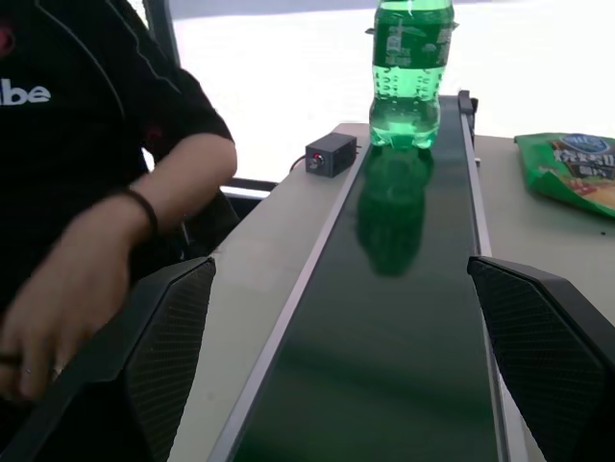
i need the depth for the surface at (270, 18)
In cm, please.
around 82.1 cm

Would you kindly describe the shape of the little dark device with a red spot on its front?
It is a small rectangular box.

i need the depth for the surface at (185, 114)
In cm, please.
around 52.8 cm

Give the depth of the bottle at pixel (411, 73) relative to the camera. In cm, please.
around 32.0 cm

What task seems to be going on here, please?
The gripper seems to be getting ready to pick up an item from the conveyor belt.

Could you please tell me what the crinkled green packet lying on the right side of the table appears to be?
A snack package

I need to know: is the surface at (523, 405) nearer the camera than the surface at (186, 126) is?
yes

